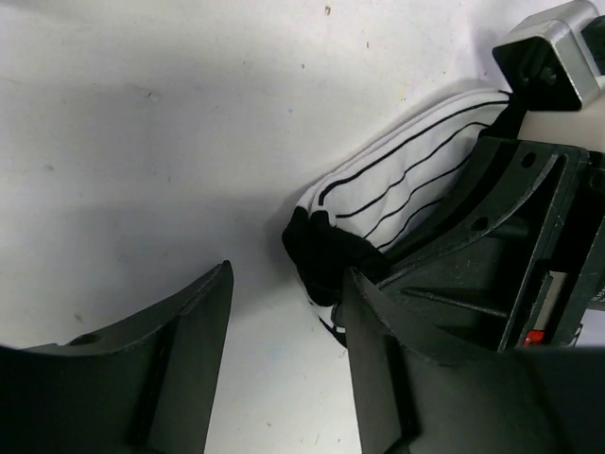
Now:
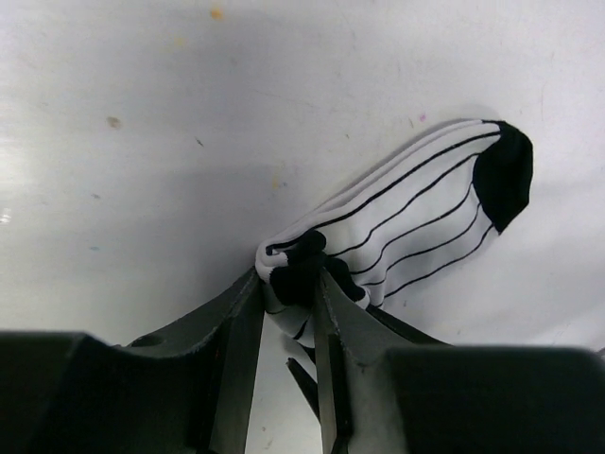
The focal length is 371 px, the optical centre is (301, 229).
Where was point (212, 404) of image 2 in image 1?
on the gripper
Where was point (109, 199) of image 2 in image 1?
[309, 71]
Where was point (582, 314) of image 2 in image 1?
hidden
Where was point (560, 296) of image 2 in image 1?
hidden
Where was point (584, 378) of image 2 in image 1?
on the gripper
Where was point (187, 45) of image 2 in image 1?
out of view
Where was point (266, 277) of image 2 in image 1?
moved
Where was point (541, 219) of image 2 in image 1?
hidden
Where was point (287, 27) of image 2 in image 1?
out of view
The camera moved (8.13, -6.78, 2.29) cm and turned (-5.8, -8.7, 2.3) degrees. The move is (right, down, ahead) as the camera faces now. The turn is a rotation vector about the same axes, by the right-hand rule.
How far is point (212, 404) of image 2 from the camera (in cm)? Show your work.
In image 1: it moves with the camera, so can't triangulate
Depth ≈ 7.2 cm
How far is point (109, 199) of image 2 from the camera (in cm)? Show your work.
In image 1: (309, 71)
Lens distortion: small
With the camera's turn undone = (309, 71) rotated by (5.8, 8.7, -2.3) degrees = (360, 20)
Shift in x = 360 − 109 = 251 px
Pixels from centre = 360 − 301 = 59 px
Depth = (focal length × move right − pixels from centre × move ahead) / shift = (371 × 8.13 − 59 × 2.29) / 251 = (3016.23 − 135.11) / 251 = 2881.12 / 251 = 11.5 cm
